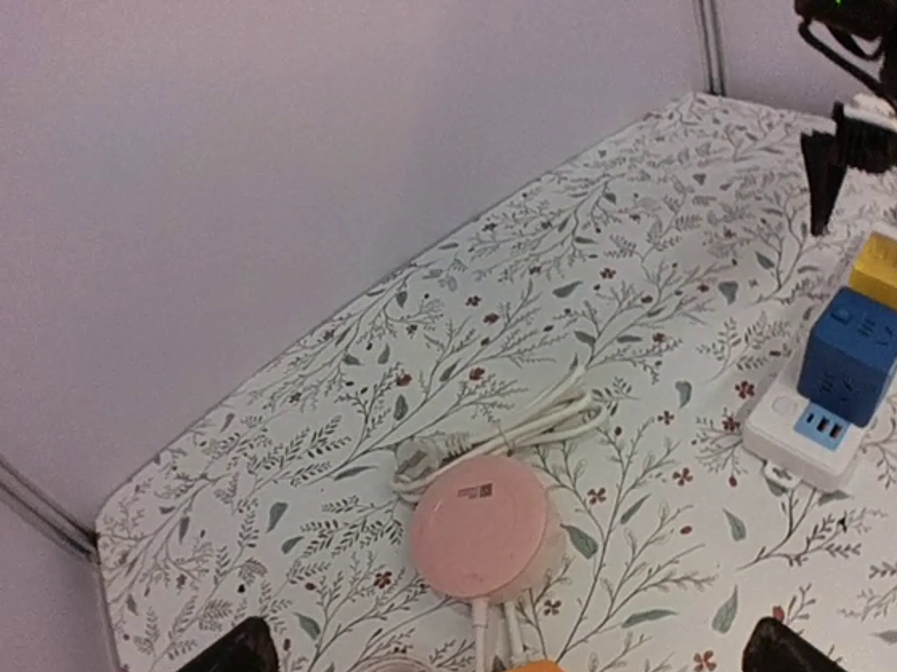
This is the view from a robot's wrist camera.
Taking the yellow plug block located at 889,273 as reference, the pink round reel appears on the left side in the photo.
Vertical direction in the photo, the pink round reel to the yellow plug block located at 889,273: up.
